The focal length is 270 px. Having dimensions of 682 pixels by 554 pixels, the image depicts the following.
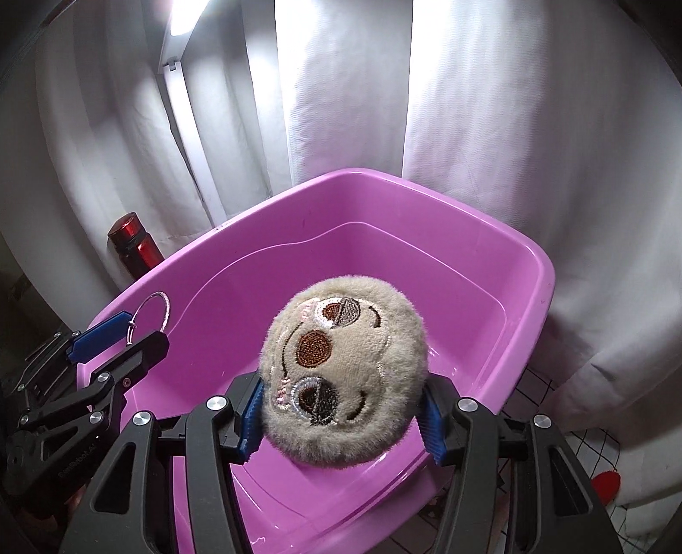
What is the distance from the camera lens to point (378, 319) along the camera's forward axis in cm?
9.1

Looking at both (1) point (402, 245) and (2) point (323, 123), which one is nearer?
(2) point (323, 123)

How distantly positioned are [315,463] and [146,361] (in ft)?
0.360

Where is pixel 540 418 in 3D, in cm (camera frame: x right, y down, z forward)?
(6.4, 4.4, 5.8)

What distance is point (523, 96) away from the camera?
0.390ft

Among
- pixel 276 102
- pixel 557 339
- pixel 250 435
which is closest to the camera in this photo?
pixel 250 435

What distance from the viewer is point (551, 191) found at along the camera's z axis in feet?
0.537

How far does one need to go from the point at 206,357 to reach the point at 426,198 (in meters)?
0.289

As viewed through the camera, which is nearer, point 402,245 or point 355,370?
point 355,370

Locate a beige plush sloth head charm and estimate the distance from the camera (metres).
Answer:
(342, 377), 0.080 metres

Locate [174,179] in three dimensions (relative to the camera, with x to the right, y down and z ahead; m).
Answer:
(-0.286, -0.171, 0.374)

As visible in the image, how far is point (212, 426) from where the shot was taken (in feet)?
0.204

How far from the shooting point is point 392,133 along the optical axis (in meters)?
0.269

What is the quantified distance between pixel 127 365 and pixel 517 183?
11.42 inches

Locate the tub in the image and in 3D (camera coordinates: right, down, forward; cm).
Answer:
(471, 222), at (11.2, -4.9, 20.9)

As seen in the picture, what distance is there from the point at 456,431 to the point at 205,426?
0.245 ft

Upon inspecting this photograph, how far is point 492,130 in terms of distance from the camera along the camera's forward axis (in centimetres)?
15.7

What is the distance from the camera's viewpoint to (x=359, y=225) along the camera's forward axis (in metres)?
0.318

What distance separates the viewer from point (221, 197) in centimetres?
44.6
